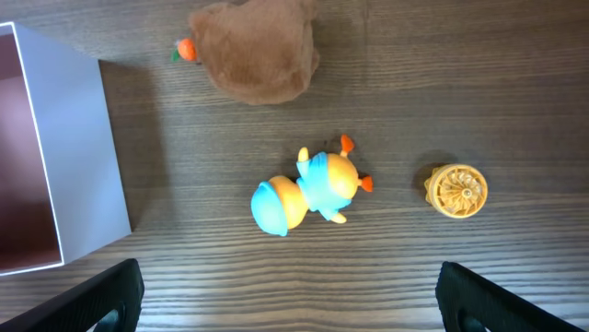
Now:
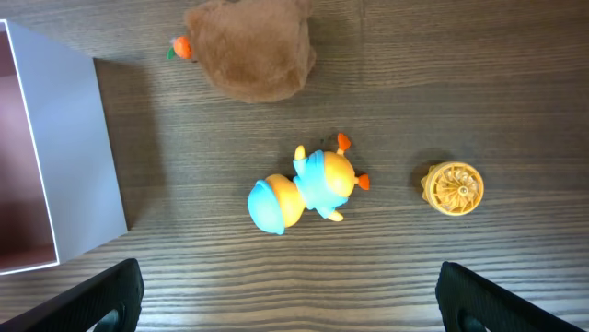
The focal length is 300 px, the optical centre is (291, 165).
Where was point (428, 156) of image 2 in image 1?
[431, 158]
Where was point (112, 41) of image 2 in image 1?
[117, 43]
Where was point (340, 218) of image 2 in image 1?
[343, 220]
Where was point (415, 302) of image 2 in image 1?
[419, 304]
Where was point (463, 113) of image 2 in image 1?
[467, 116]
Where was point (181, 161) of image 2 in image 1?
[185, 163]
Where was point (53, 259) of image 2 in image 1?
[58, 260]
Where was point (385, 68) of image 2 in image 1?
[388, 70]
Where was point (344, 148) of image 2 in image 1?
[348, 150]
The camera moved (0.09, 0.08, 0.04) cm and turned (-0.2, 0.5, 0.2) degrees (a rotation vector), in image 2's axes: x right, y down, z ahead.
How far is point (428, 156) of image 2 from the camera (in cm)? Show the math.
In image 1: (431, 158)
Lens distortion: small
With the camera's turn undone = (431, 158) rotated by (0.2, -0.5, -0.2) degrees = (428, 157)
Disparity in y = 157 - 156 = 1 px, too small to triangulate
Depth ~ 30.1 cm
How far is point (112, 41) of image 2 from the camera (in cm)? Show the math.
In image 1: (117, 43)
Lens distortion: small
With the camera's turn undone = (117, 43) rotated by (0.2, -0.5, -0.2) degrees = (113, 42)
Disparity in x = 113 - 112 = 1 px, too small to triangulate
Depth ~ 30.9 cm
